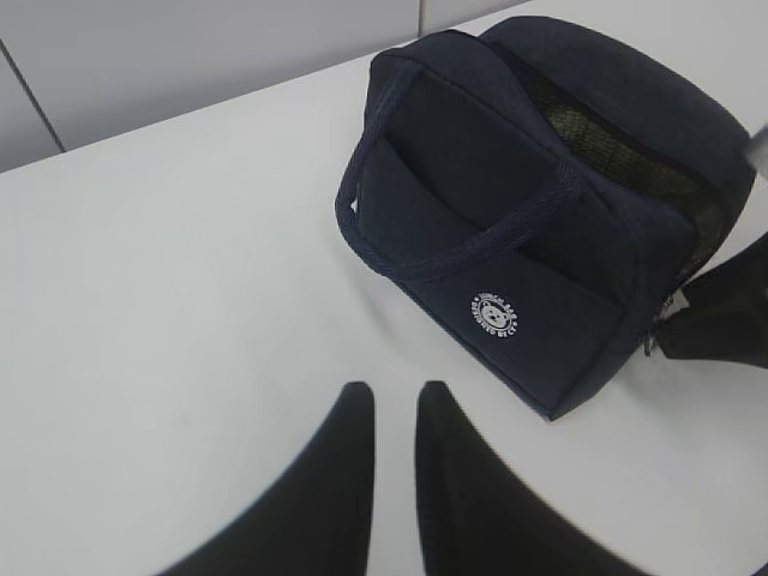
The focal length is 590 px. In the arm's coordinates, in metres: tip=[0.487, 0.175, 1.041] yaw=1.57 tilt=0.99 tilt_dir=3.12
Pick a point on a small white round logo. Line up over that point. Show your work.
Small white round logo: pixel (495, 315)
Spot straight below the gripper: below the image
Error right in the image ≈ 0.075 m
Error up in the image ≈ 0.153 m
Image right, in the arm's axes = (cos(yaw), sin(yaw)) = (cos(1.57), sin(1.57)) = (0.001, 1.000)
Image up, in the arm's axes = (-sin(yaw), cos(yaw)) = (-1.000, 0.001)
Move = error right × image right + error up × image up = 0.075 × (0.001, 1.000) + 0.153 × (-1.000, 0.001) = (-0.153, 0.075) m
New position = tip + move = (0.487, 0.175) + (-0.153, 0.075) = (0.334, 0.250) m
Distance to move = √((-0.153)² + 0.075²) = 0.170 m
Lined up before moving (within 0.02 m)? 0.170 ≥ 0.02, so no
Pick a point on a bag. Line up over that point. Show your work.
Bag: pixel (543, 180)
Spot straight below the gripper: below the image
Error right in the image ≈ 0.078 m
Error up in the image ≈ 0.163 m
Image right, in the arm's axes = (cos(yaw), sin(yaw)) = (cos(1.57), sin(1.57)) = (0.001, 1.000)
Image up, in the arm's axes = (-sin(yaw), cos(yaw)) = (-1.000, 0.001)
Move = error right × image right + error up × image up = 0.078 × (0.001, 1.000) + 0.163 × (-1.000, 0.001) = (-0.163, 0.078) m
New position = tip + move = (0.487, 0.175) + (-0.163, 0.078) = (0.324, 0.253) m
Distance to move = √((-0.163)² + 0.078²) = 0.181 m
Lined up before moving (within 0.02 m)? 0.181 ≥ 0.02, so no
